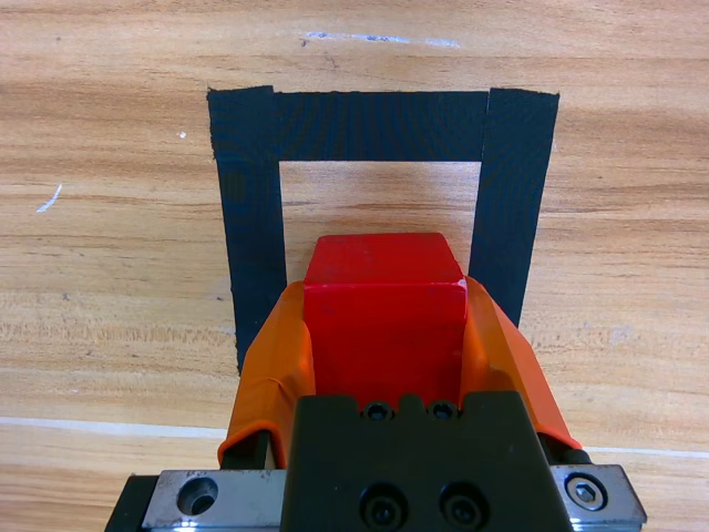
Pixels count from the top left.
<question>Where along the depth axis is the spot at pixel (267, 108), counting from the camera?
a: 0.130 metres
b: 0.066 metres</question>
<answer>a</answer>
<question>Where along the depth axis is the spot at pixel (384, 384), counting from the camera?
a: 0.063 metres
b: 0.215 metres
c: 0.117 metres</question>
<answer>c</answer>
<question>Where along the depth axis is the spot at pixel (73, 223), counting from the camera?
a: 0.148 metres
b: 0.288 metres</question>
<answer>a</answer>
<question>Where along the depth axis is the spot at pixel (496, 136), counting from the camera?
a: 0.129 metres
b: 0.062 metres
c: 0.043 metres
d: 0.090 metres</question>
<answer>a</answer>
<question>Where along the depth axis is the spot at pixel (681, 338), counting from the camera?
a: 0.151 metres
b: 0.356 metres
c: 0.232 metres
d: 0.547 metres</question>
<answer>a</answer>
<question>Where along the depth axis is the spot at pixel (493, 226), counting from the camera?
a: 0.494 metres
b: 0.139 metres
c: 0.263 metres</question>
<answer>b</answer>
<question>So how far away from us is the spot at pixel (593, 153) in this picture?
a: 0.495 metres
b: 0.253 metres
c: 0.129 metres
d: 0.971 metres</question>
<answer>c</answer>
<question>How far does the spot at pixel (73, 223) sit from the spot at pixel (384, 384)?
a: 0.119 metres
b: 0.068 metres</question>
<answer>a</answer>
